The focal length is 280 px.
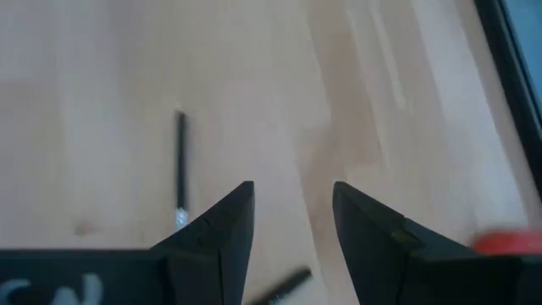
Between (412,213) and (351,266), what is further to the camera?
(412,213)

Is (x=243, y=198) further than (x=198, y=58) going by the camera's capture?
No

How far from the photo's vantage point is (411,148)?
0.295 meters

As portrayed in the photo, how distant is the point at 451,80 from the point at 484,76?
0.053m

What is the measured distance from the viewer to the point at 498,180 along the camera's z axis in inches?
12.41

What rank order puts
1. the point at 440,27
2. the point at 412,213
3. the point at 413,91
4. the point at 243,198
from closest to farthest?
the point at 243,198 < the point at 412,213 < the point at 413,91 < the point at 440,27

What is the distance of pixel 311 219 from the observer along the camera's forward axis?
254mm

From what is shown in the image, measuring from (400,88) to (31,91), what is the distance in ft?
1.147

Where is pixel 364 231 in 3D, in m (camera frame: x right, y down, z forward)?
(0.027, 0.023, 0.079)

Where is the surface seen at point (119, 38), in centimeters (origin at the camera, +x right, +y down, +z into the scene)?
(-13.6, -10.2, 24.4)

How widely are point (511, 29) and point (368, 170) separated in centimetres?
27.3

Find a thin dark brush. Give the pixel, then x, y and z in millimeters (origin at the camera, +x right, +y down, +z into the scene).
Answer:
(179, 170), at (-78, 15, 233)

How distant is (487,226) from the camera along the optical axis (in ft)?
0.983

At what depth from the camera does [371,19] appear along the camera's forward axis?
0.316m

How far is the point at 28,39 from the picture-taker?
8.89 inches

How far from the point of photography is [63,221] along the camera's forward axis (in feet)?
0.682

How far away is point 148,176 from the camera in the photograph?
22.8 centimetres

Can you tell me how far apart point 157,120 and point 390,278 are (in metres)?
0.222
